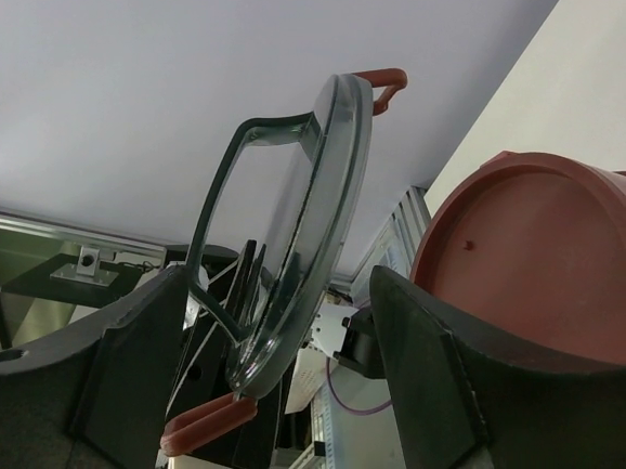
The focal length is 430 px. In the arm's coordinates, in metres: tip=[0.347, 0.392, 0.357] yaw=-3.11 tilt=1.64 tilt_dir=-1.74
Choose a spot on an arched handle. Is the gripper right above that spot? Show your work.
Arched handle: at (220, 415)
Where the gripper would land: (552, 334)
Gap right in the image ≈ -0.053 m
Gap up in the image ≈ -0.028 m
Image right, in the arm's axes = (cos(yaw), sin(yaw)) = (cos(-3.11), sin(-3.11)) = (-1.000, -0.032)
Image up, in the arm's axes = (-sin(yaw), cos(yaw)) = (0.032, -1.000)
Move = gap right · image right + gap up · image up = -0.053 · (-1.000, -0.032) + (-0.028) · (0.032, -1.000) = (0.052, 0.030) m
Target = tip + move = (0.347, 0.392) + (0.052, 0.030) = (0.399, 0.422) m
Distance to move = √(0.052² + 0.030²) = 0.060 m
Lined up (within 0.02 m)? 0.060 ≥ 0.02, so no
